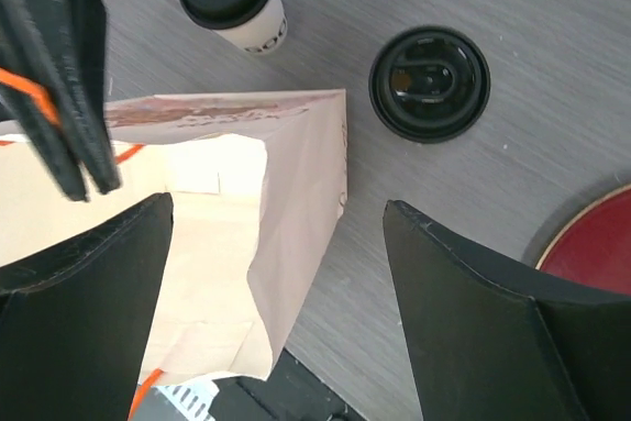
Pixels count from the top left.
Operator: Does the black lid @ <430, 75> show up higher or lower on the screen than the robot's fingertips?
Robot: higher
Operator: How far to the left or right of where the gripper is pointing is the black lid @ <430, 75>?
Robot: right: 10.8 cm
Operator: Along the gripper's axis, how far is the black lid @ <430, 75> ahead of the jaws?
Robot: 16.5 cm
